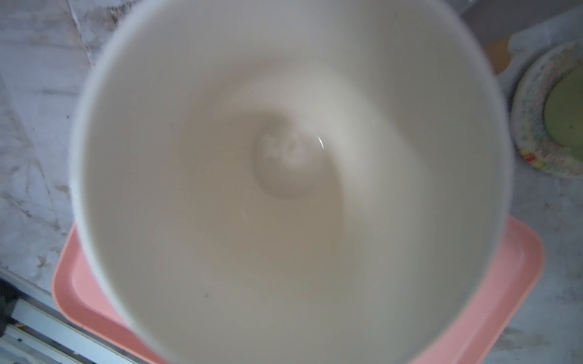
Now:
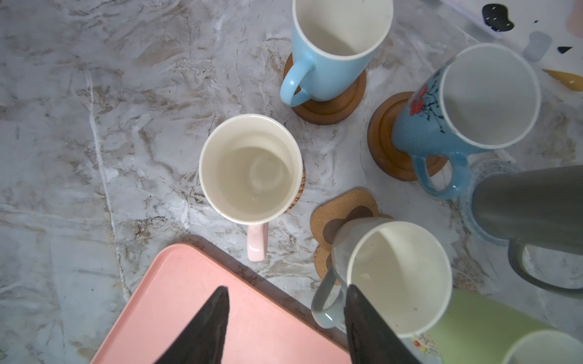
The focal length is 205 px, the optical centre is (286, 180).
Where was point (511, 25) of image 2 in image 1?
out of view
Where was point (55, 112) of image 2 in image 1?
out of view
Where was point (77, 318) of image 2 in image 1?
[57, 157]
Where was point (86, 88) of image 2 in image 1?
out of view
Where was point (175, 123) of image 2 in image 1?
out of view
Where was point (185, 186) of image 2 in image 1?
out of view
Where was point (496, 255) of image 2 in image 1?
out of view
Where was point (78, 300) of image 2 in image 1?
[52, 132]
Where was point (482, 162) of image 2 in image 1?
out of view
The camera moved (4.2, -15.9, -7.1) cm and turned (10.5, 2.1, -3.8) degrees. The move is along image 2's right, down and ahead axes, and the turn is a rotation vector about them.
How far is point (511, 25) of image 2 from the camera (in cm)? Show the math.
In image 1: out of view, so can't triangulate
Depth by eye ≈ 29.0 cm
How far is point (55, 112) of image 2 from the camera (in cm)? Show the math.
In image 1: out of view, so can't triangulate
Depth by eye ≈ 26.7 cm
